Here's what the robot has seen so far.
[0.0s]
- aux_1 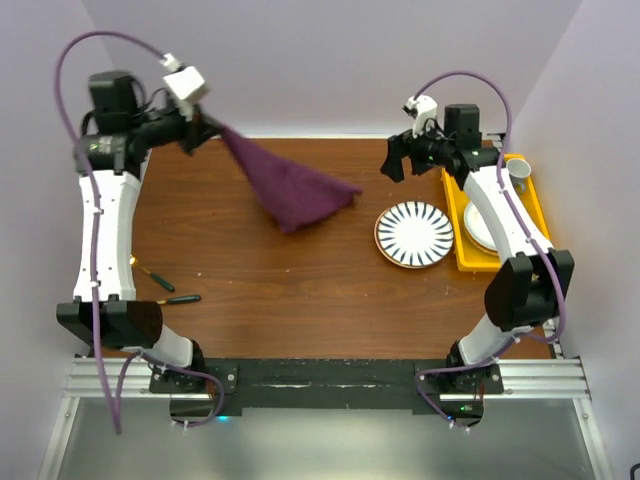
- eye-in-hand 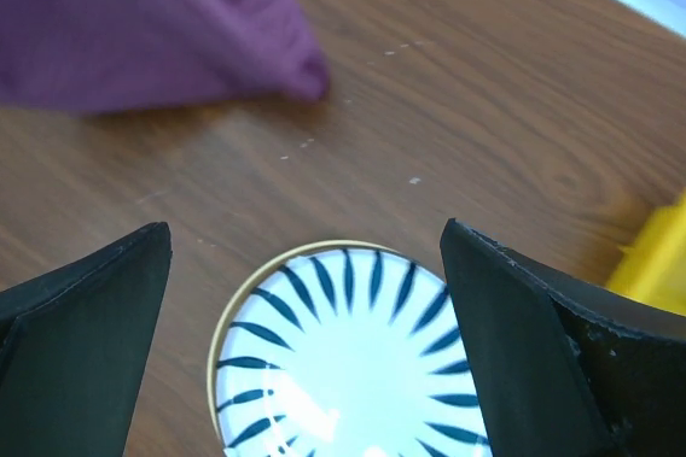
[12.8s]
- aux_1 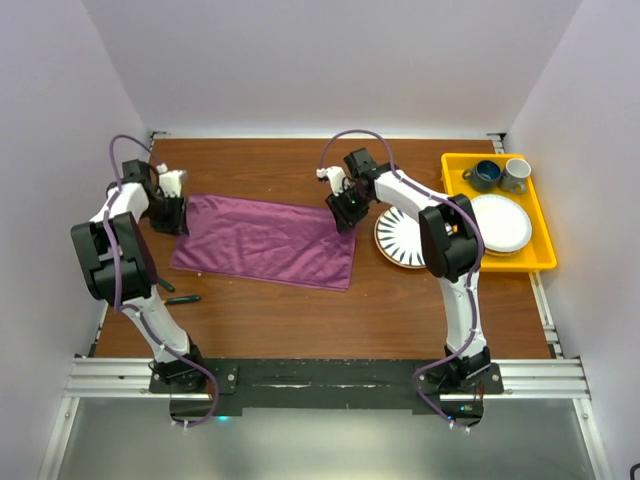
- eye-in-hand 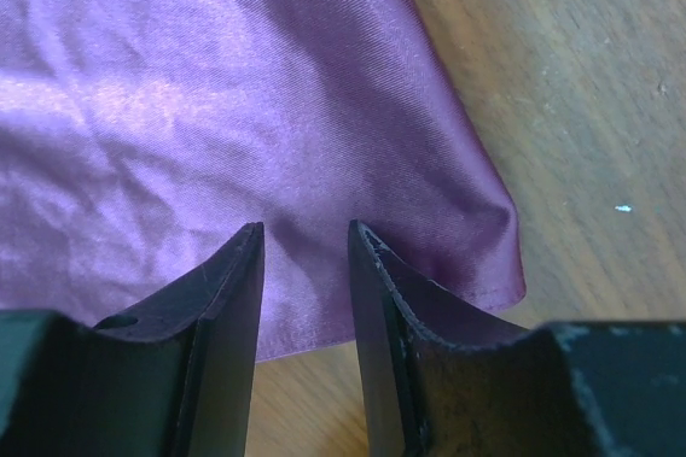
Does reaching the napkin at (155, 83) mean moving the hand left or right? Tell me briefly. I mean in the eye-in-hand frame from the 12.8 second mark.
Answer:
To bring the tool in line with the napkin at (155, 83), nudge it left.
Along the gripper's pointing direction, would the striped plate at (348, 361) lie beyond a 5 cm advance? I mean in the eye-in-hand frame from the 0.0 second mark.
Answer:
no
